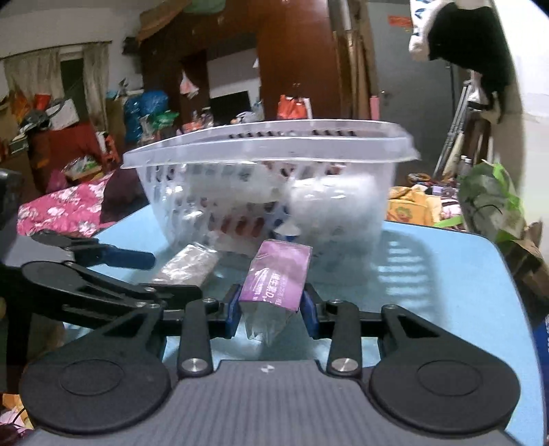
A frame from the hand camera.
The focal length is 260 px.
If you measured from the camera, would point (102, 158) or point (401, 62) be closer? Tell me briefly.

For point (102, 158) versus point (401, 62), closer to the camera is point (401, 62).

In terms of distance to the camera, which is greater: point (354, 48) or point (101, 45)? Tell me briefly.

From the camera's viewpoint, the farther of point (354, 48) and point (101, 45) is point (101, 45).

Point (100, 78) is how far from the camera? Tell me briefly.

From where the picture was taken, point (100, 78) is about 8.6 ft away.

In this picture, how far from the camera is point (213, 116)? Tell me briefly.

The distance from the camera to point (213, 116) is 9.7 ft.

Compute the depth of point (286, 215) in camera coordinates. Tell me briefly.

The camera is separated from point (286, 215) by 0.7 ft.

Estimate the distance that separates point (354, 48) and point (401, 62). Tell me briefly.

In the real scene, point (354, 48) and point (401, 62) are separated by 1.6 ft, point to point.

